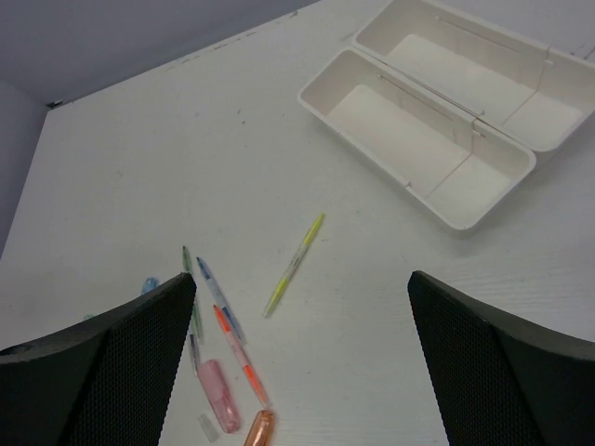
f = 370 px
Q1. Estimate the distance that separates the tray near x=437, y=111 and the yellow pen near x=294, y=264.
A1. 9.3 in

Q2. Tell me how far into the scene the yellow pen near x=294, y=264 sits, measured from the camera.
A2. 17.6 in

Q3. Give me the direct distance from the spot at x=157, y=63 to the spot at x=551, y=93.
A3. 28.3 in

